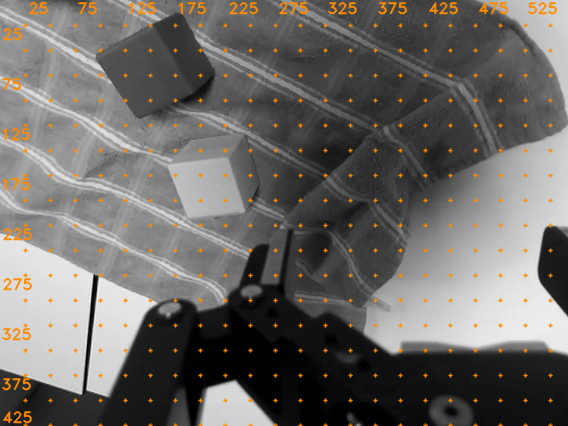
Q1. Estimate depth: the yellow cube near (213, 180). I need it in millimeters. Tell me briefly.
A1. The yellow cube near (213, 180) sits 342 mm from the camera.

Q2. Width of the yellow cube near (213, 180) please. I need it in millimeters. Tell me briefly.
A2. The yellow cube near (213, 180) is roughly 66 mm across.

